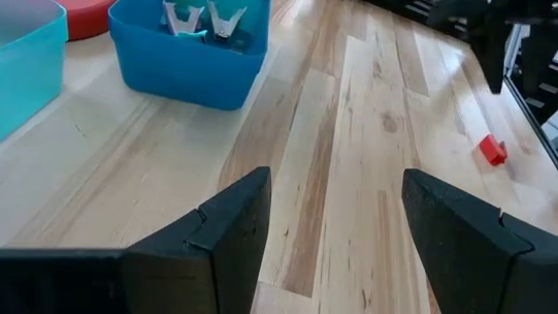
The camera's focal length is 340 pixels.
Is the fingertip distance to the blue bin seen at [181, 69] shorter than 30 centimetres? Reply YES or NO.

YES

